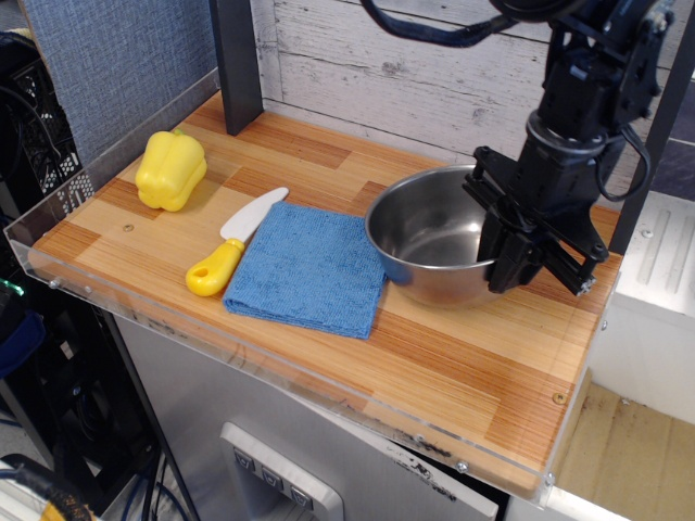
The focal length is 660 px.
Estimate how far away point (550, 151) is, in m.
0.325
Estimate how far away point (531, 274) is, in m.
0.399
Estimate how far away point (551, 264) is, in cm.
36.3
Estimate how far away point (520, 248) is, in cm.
36.7
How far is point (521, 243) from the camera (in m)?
0.365
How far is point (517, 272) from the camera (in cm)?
37.6
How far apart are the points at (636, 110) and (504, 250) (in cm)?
11.2
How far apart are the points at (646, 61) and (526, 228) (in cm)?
11.1
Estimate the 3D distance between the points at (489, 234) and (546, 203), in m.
0.048
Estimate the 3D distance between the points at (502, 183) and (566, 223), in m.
0.043
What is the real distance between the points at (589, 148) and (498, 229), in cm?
7.4
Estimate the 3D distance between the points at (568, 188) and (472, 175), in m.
0.071
